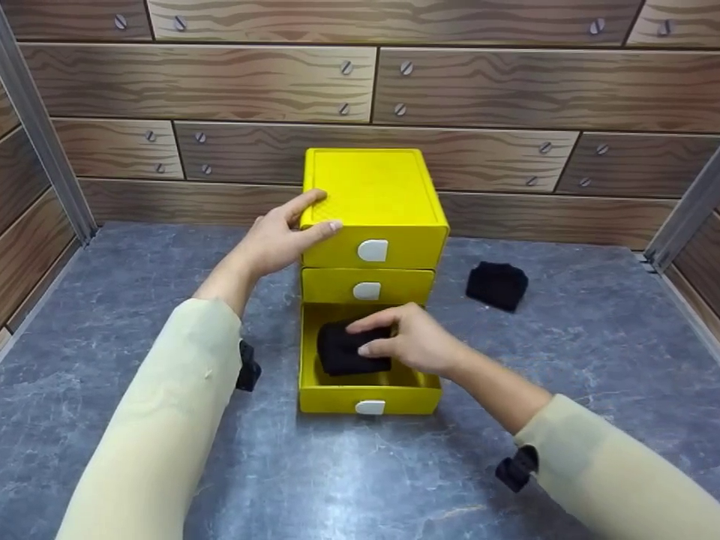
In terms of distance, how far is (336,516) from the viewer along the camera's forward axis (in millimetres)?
477

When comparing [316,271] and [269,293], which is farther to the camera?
[269,293]

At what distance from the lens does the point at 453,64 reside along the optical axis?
650 millimetres

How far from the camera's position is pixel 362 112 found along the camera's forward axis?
0.69 meters

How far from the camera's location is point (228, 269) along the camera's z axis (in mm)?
422

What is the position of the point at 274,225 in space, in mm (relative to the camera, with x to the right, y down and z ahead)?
(-103, -54, 482)

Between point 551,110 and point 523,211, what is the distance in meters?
0.20

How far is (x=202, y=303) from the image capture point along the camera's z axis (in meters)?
0.38

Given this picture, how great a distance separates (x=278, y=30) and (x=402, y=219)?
13.85 inches

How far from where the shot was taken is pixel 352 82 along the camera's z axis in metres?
0.66

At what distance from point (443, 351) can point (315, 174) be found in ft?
1.00

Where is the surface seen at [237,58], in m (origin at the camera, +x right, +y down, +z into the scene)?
(-0.196, -0.340, 0.628)

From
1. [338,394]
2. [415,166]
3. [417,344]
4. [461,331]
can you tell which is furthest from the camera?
[461,331]

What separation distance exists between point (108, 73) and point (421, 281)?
61.2 centimetres

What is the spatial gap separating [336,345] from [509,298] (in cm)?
35.3

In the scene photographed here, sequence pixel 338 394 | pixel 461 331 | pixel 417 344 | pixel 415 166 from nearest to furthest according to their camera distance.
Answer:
pixel 417 344 → pixel 338 394 → pixel 415 166 → pixel 461 331

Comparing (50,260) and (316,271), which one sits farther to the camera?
(50,260)

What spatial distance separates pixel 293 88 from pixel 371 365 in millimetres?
459

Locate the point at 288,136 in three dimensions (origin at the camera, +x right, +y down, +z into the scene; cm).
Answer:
(-12.7, -24.0, 71.7)

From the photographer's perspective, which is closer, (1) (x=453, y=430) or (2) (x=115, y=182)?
(1) (x=453, y=430)

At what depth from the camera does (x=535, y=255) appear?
856mm

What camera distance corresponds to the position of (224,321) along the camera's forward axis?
0.38 metres

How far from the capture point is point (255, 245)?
45.3cm
